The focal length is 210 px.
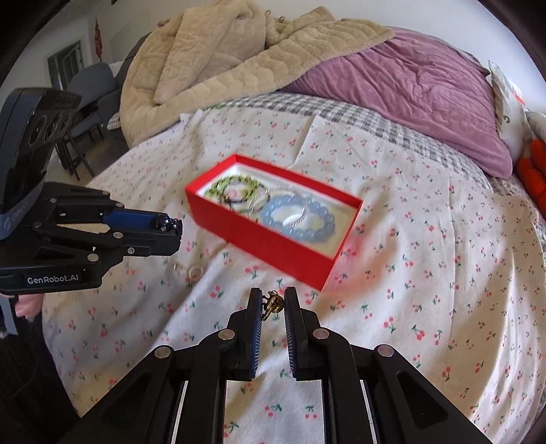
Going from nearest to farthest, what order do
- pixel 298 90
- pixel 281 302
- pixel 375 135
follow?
pixel 281 302 → pixel 375 135 → pixel 298 90

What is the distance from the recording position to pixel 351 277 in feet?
0.683

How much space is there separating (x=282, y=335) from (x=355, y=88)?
2.025 ft

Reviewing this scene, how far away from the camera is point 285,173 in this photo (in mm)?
242

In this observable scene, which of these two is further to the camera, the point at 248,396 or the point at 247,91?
the point at 247,91

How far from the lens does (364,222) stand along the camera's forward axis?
254 mm

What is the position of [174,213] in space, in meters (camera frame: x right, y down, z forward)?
(-0.130, -0.034, 0.252)

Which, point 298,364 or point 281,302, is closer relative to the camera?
point 298,364

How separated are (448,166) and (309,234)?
1.183 ft

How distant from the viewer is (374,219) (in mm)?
250

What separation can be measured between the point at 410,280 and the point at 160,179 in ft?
1.329

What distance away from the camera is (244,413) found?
12.7 centimetres

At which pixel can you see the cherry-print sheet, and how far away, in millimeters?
[427,273], 198 millimeters

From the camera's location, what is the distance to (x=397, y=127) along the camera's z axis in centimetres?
38.5

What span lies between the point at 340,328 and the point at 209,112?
1.773 ft

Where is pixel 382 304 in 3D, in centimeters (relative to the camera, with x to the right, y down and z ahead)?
(10.7, 6.3, 18.1)

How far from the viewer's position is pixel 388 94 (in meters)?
0.421

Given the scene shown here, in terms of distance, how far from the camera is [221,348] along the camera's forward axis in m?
0.070

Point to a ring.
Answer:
(195, 272)

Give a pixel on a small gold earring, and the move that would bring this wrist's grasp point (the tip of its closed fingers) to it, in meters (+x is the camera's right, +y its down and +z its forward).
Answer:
[273,304], offset (-0.001, 0.000, -0.013)
